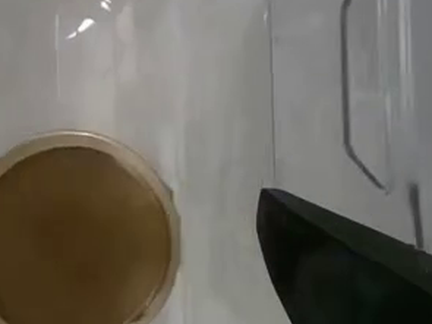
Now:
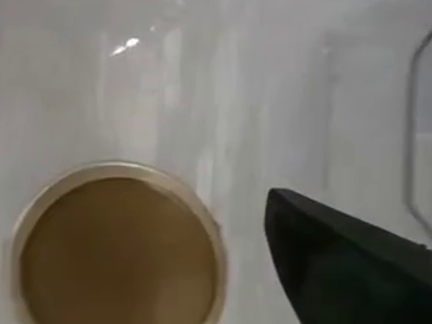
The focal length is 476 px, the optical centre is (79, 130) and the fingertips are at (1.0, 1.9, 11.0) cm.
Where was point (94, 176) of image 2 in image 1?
[43, 147]
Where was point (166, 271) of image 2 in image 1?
[120, 240]
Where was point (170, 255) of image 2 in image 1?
[124, 224]
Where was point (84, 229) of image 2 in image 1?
[35, 201]
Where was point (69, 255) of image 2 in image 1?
[19, 229]
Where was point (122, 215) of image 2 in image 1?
[74, 185]
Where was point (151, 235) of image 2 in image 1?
[99, 202]
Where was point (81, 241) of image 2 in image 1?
[30, 213]
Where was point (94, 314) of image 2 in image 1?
[48, 289]
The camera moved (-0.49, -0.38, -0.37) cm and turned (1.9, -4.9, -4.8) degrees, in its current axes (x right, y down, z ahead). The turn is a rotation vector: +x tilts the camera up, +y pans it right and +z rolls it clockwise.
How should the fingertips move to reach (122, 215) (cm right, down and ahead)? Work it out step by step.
In image 1: (74, 185)
Lens distortion: small
Corrected for the turn = (74, 185) rotated by (-1.9, 4.9, 4.8) degrees = (110, 202)
Shift in y = 202 − 215 = -13 px
Pixels from centre = 202 − 130 = 72 px
Depth = (focal length × move down − pixels from centre × move ahead) / shift = (476 × (-0.38) − 72 × (-0.37)) / (-13) = (-180.88 − (-26.64)) / (-13) = -154.24 / (-13) = 11.9 cm
Right of the camera = (x − centre x) × depth / focal length = (122 − 79) × 11.9 / 476 = 1.1 cm
Down from the camera = (y − centre y) × depth / focal length = (215 − 130) × 11.9 / 476 = 2.1 cm
Offset = (right, down, depth) − fingertips = (1.1, 2.1, 11.9) − (1.0, 1.9, 11.0) = (0.1, 0.2, 0.9) cm
Between the fingers? maybe
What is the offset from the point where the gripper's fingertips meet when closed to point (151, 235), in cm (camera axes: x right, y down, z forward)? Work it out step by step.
In image 1: (99, 202)
Lens distortion: small
Corrected for the turn = (99, 202) rotated by (-1.9, 4.9, 4.8) degrees = (133, 222)
Shift in x = 133 − 151 = -18 px
Pixels from centre = 133 − 79 = 54 px
Depth = (focal length × move right − pixels from centre × move ahead) / shift = (476 × (-0.49) − 54 × (-0.37)) / (-18) = (-233.24 − (-19.98)) / (-18) = -213.26 / (-18) = 11.8 cm
Right of the camera = (x − centre x) × depth / focal length = (151 − 79) × 11.8 / 476 = 1.8 cm
Down from the camera = (y − centre y) × depth / focal length = (235 − 130) × 11.8 / 476 = 2.6 cm
Offset = (right, down, depth) − fingertips = (1.8, 2.6, 11.8) − (1.0, 1.9, 11.0) = (0.8, 0.7, 0.8) cm
Between the fingers? maybe
